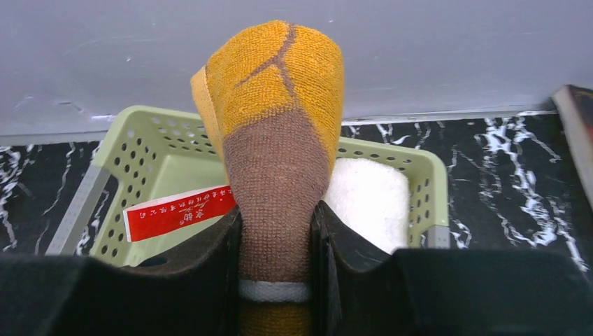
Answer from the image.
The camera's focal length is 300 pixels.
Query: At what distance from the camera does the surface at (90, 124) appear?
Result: about 36.2 cm
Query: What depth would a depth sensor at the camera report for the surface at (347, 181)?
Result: about 27.4 cm
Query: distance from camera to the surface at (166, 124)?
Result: about 29.0 cm
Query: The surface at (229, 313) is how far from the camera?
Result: about 10.0 cm
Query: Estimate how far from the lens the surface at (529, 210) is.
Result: about 33.0 cm
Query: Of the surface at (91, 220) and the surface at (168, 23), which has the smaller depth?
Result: the surface at (168, 23)
